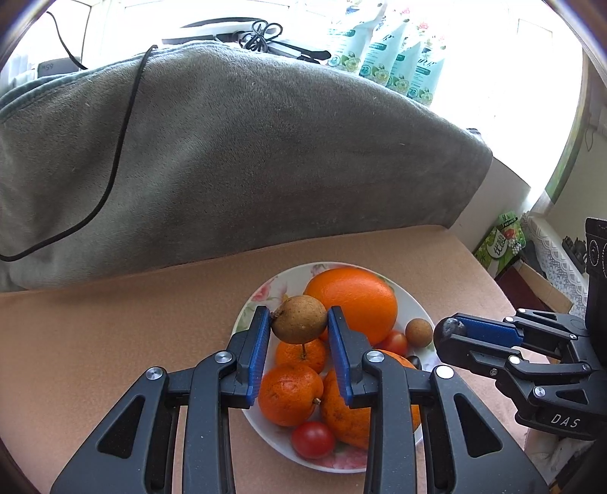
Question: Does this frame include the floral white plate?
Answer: yes

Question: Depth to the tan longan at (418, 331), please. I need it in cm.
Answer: 17.2

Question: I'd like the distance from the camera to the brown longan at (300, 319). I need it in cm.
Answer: 10.9

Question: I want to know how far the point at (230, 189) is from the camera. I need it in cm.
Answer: 15.8

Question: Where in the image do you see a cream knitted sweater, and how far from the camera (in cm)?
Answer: cream knitted sweater not found

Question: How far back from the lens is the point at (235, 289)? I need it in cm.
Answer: 20.4

